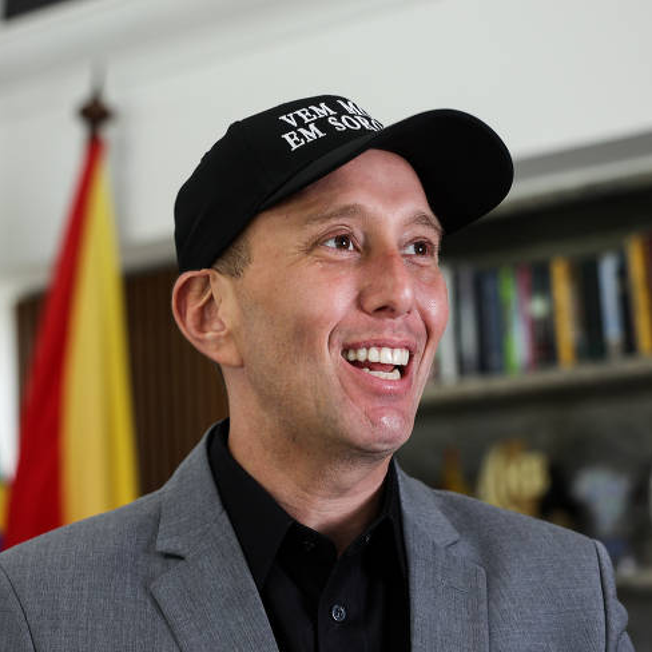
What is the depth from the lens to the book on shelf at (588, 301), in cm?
300.8
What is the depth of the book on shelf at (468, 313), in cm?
320.3
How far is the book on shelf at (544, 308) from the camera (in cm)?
309.8
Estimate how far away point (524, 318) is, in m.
3.12
